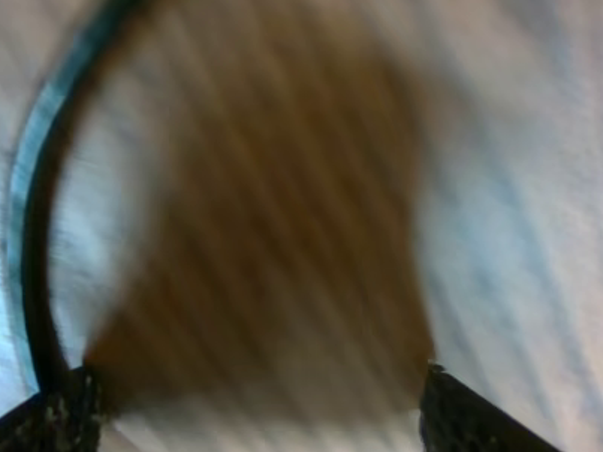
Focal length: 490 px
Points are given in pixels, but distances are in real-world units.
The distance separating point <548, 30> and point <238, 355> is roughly 78 mm.
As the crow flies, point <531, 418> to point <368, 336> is 44 mm.
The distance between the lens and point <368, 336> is 97 mm.
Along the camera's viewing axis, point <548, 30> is 79 mm out.
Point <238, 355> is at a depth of 96 mm.
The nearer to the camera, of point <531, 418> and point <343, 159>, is point <343, 159>.
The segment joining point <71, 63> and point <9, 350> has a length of 57 mm.
